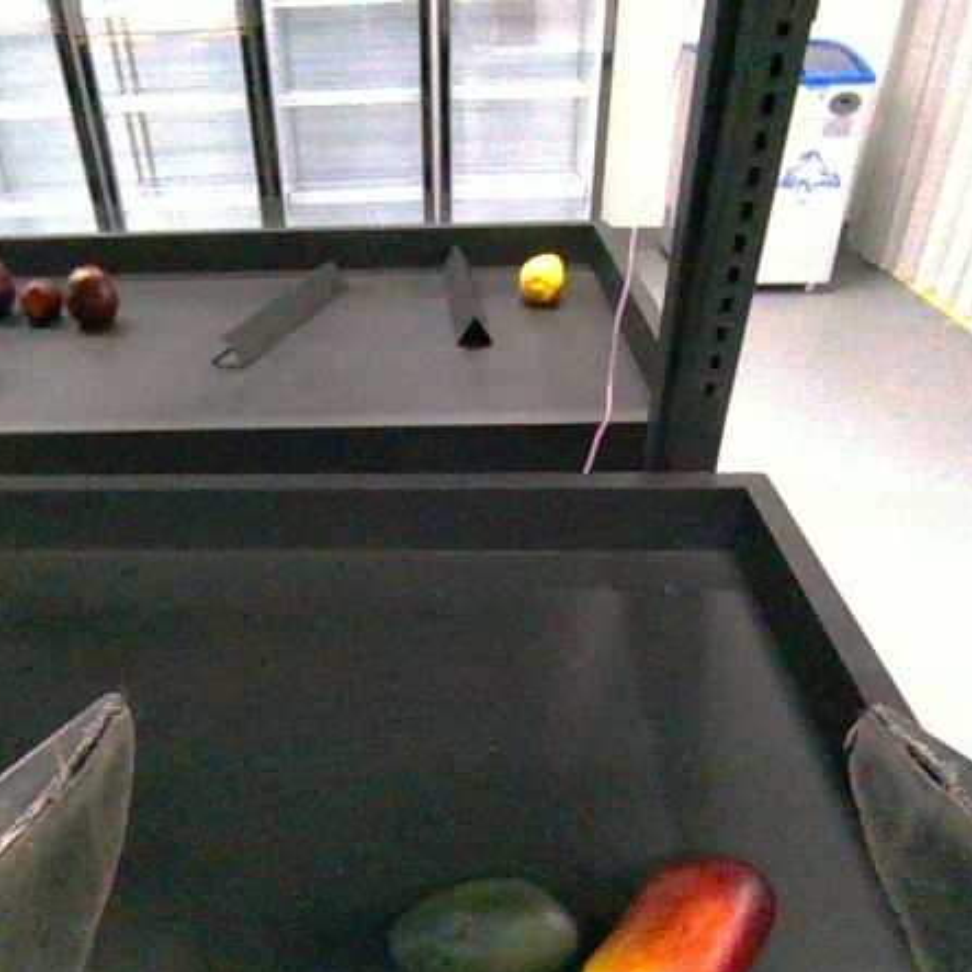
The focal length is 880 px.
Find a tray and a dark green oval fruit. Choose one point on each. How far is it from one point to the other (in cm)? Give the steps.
Tray: pixel (402, 690), depth ≈ 66.5 cm
Dark green oval fruit: pixel (486, 937), depth ≈ 45.1 cm
Gap across the image ≈ 10.3 cm
Depth gap = 66.5 − 45.1 = 21.4 cm
Total distance = √(gap across the image² + depth gap²) = √(10.3² + 21.4²) = 23.7 cm
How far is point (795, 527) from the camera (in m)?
0.736
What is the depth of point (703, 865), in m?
0.482
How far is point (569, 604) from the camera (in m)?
0.750
